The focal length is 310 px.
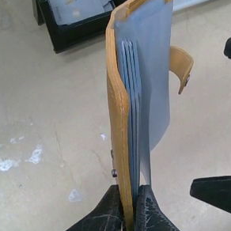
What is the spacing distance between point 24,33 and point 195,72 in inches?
9.50

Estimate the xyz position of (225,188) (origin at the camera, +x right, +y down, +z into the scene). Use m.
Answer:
(0.045, 0.029, 0.118)

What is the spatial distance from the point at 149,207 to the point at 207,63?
15.46 inches

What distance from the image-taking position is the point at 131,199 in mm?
115

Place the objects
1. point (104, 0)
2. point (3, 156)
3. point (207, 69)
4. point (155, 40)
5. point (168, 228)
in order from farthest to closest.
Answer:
point (207, 69) > point (104, 0) > point (3, 156) > point (155, 40) > point (168, 228)

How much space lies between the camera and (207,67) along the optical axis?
46.1cm

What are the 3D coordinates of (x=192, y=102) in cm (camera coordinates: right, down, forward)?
(11.3, -1.9, 44.5)

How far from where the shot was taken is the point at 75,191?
1.289 ft

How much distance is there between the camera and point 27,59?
0.414 m

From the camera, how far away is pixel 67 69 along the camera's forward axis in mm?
421

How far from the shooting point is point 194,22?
1.544ft

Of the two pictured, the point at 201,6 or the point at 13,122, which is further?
the point at 201,6

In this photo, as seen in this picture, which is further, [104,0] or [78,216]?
[104,0]

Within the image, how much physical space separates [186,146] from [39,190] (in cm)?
20.5

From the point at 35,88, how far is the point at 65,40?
7.2 cm

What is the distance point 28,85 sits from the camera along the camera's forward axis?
0.408 m

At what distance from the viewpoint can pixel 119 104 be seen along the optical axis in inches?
3.97

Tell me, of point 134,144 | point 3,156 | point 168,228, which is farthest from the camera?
point 3,156

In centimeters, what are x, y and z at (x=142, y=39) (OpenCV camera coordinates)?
(1.5, -4.1, 16.9)

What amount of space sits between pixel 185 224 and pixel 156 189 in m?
0.066

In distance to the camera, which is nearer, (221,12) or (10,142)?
(10,142)

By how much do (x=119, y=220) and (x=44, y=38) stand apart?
36.3 cm

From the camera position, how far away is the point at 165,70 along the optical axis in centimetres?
19.9
